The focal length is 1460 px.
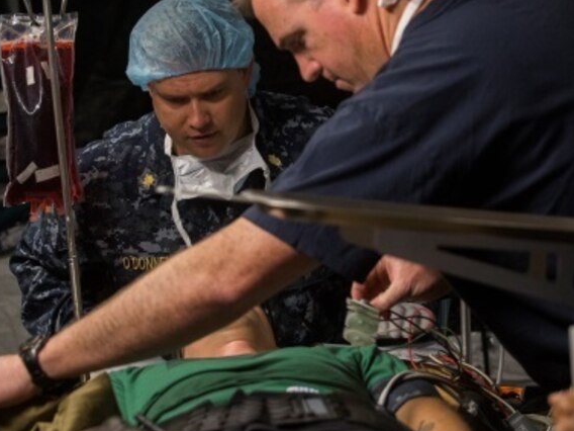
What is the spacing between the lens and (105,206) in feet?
10.2

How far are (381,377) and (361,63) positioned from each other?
0.51 m

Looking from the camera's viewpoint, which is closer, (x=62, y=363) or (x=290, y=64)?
(x=62, y=363)

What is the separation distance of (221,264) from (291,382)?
294 mm

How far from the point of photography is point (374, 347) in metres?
2.50

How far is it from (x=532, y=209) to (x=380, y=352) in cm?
58

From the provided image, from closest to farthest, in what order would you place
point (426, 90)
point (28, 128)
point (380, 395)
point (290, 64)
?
1. point (426, 90)
2. point (380, 395)
3. point (28, 128)
4. point (290, 64)

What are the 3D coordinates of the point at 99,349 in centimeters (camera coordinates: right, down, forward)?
(-26, 18, 202)

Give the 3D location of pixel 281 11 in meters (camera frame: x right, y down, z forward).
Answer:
(-0.01, -0.33, 2.33)

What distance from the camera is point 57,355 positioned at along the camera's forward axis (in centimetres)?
207

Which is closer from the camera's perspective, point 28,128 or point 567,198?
point 567,198

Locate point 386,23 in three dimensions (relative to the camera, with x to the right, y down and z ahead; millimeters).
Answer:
(153, -293, 2237)

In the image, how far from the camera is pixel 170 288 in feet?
6.53

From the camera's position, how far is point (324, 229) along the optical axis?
1937 mm

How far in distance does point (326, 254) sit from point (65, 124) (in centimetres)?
104

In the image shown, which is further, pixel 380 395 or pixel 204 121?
pixel 204 121

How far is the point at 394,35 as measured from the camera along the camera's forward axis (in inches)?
87.9

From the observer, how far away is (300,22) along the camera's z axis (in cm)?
231

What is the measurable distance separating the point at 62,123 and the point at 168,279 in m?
0.86

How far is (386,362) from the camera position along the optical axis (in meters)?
2.42

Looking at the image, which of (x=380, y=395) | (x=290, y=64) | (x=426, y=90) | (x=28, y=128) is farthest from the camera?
(x=290, y=64)

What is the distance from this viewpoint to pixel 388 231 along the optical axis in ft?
5.03

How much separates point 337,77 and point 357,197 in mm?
488
